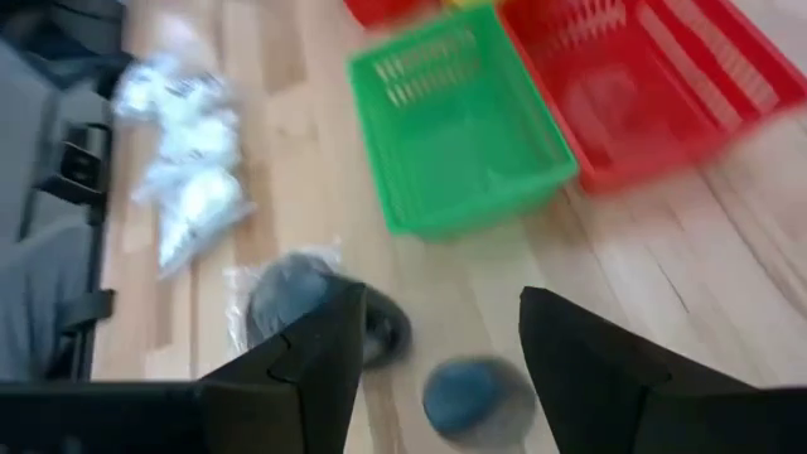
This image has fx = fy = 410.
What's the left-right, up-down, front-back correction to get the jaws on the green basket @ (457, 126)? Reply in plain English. About 3.0 cm to the right, 1.8 cm up and 23.0 cm forward.
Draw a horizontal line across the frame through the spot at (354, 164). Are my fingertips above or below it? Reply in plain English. The fingertips appear below the spot at (354, 164) in the frame.
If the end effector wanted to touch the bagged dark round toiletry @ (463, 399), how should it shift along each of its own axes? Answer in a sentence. The move is 1.1 cm to the right, 5.2 cm down and 1.9 cm forward.
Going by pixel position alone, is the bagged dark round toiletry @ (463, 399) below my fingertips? Yes.
